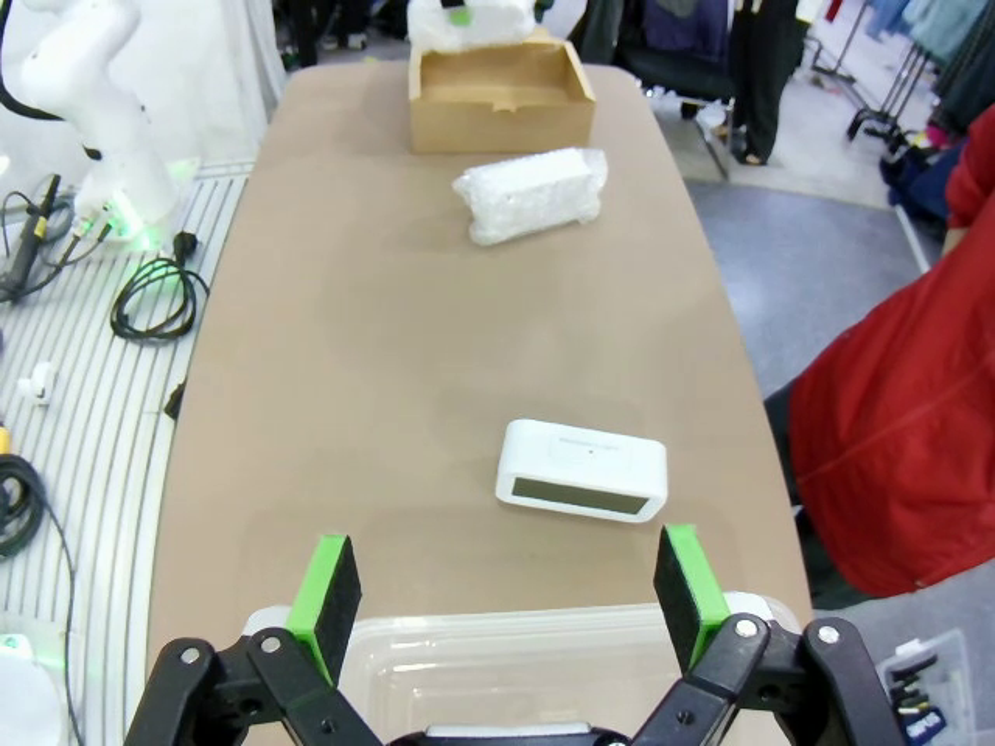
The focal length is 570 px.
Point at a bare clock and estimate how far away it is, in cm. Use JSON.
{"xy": [583, 467], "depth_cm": 43.0}
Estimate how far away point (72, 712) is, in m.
0.43
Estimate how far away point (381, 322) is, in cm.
57.5
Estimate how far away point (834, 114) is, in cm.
270.6
